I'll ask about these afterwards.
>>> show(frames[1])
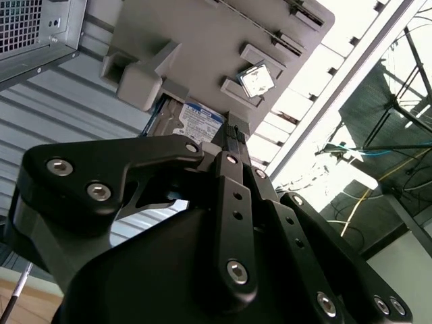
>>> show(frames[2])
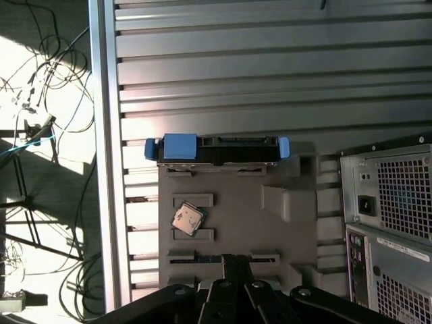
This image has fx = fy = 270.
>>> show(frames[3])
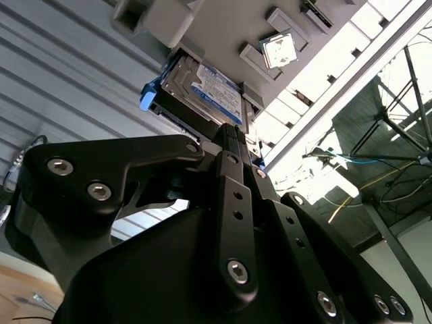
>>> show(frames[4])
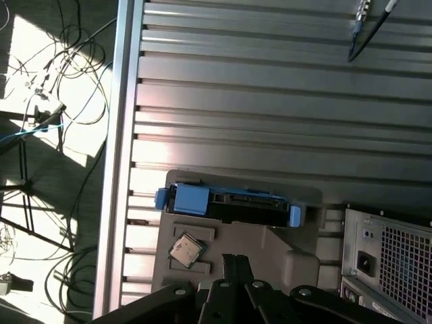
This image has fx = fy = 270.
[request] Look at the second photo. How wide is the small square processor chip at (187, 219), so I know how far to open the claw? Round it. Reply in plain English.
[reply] 0.04 m or so.
